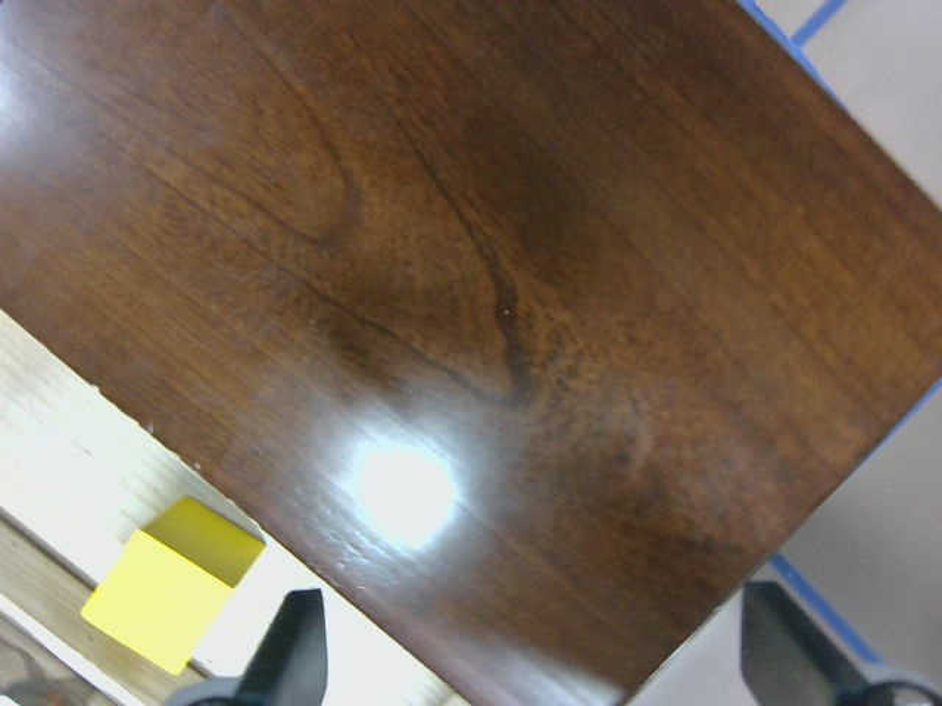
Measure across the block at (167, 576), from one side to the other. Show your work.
True size ≈ 4.8 cm
Edge pixels: (125, 549), (219, 610)
Apparent size = sqrt((219 - 125)^2 + (610 - 549)^2) = 112 px
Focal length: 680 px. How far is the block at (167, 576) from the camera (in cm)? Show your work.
Depth = focal length * true size / apparent size = 680 * 4.8 / 112 = 29.1 cm
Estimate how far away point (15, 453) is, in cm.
33.8
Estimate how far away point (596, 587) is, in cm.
26.4
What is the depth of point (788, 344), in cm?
25.9
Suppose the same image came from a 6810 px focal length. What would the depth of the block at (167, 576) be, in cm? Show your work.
Depth = focal length * true size / apparent size = 6810 * 4.8 / 112 = 291.9 cm
